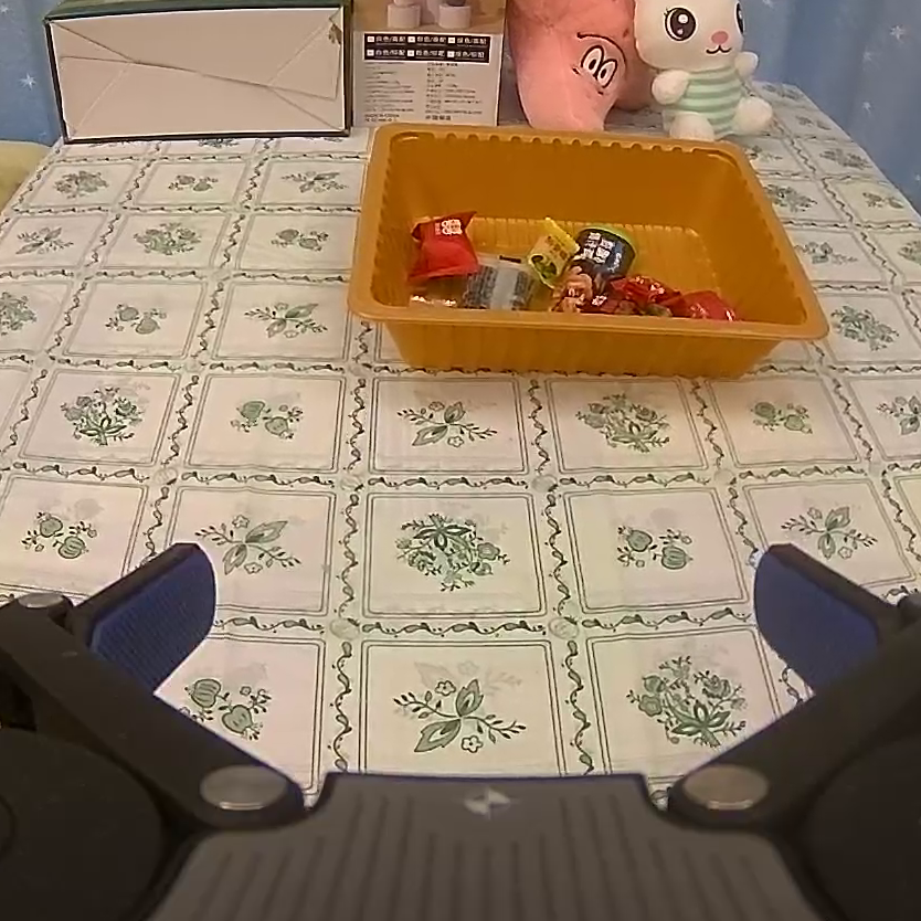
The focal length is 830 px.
(1) Suppose the picture is mirrored top-to-bottom. Is the white rabbit toy near (696, 46) then to the right or left of the snacks?
Solution: Right.
(2) Swinging the camera to the right, is the white rabbit toy near (696, 46) lost from view earlier or later than the middle of the current shot?
Solution: Later.
(3) If the low white box near (199, 63) were knocked straight sideways toward the farther of the photo's left and right edges, which edge would it head for, right or left?
Solution: Right.
